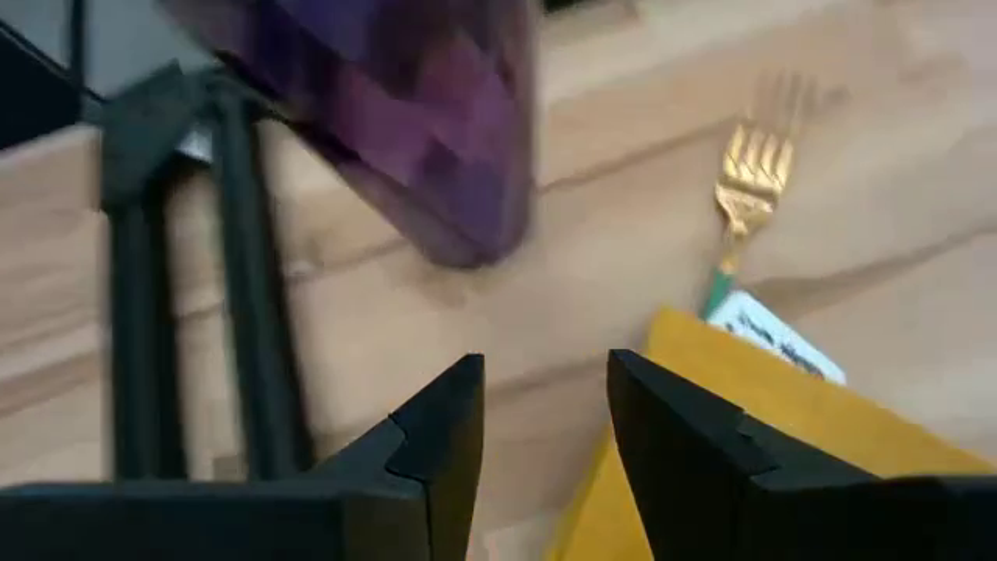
Q1. Does the TCP fall short of the fork at (753, 172) after 0.1m along its heading? True or false?
A1. True.

Q2. In which direction and by how much should the end effector translate sideways to align with the napkin at (748, 387)? Report lengths in meters. Roughly is fine.
A2. Right 0.08m.

Q3. how far sideways is the fork at (753, 172) from the tool tip
Report lengths in meters. Roughly is fine.
A3. Right 0.10m.

